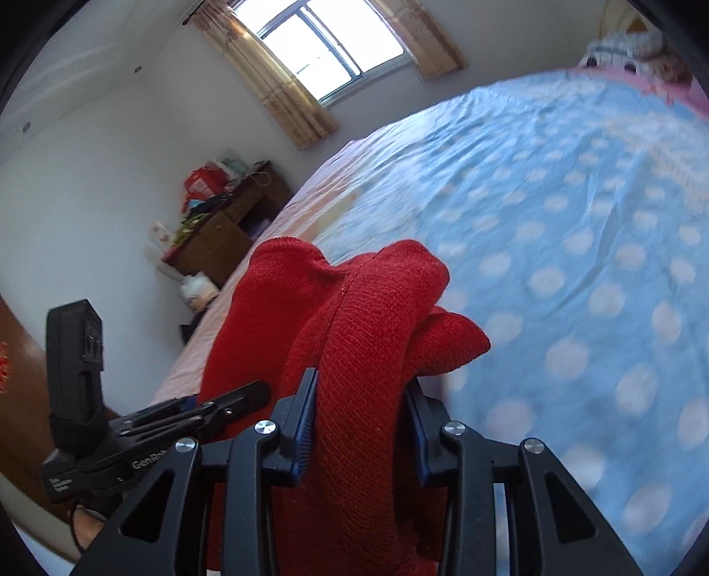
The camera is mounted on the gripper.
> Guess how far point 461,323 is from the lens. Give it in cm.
~11.2 cm
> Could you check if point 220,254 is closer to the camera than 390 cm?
Yes
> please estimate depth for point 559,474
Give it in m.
~0.047 m
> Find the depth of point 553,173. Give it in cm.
~24.9 cm
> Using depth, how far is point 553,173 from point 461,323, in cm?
~30.0 cm
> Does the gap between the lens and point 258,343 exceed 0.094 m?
Yes
